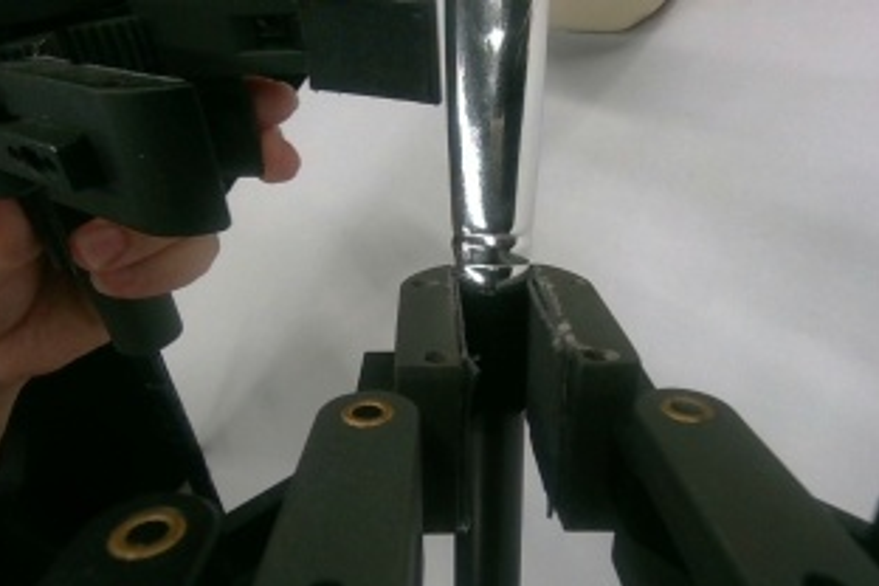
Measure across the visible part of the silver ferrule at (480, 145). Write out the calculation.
Real span ≈ 1.1 cm
Edge pixels: (449, 145), (536, 145)
Apparent span = 536 - 449 = 87 px
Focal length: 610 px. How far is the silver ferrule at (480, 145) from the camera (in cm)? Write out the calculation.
Distance = focal length · real span / apparent span = 610 · 1.1 / 87 = 7.7 cm
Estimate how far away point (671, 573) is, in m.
0.067
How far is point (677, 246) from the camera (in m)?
0.201
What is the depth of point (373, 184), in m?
0.342
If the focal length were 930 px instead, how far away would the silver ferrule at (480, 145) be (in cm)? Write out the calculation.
Distance = focal length · real span / apparent span = 930 · 1.1 / 87 = 11.8 cm
